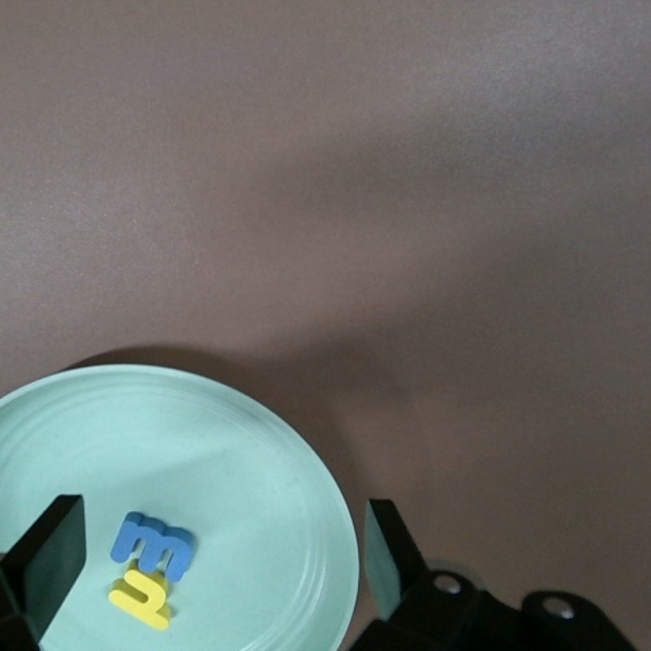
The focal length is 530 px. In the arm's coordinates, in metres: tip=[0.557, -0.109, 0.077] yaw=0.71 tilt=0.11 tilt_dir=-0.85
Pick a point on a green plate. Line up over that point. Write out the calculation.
Green plate: at (269, 476)
Where the gripper would land: (236, 433)
Error right in the image ≈ 0.015 m
Error up in the image ≈ -0.023 m
Image right, in the arm's axes = (cos(yaw), sin(yaw)) = (cos(0.71), sin(0.71)) = (0.758, 0.652)
Image up, in the arm's axes = (-sin(yaw), cos(yaw)) = (-0.652, 0.758)
Move = error right × image right + error up × image up = 0.015 × (0.758, 0.652) + (-0.023) × (-0.652, 0.758) = (0.026, -0.008) m
Goal = tip + move = (0.557, -0.109) + (0.026, -0.008) = (0.583, -0.117) m
Distance to move = √(0.026² + (-0.008)²) = 0.027 m
Already lined up (within 0.02 m)? 0.027 ≥ 0.02, so no
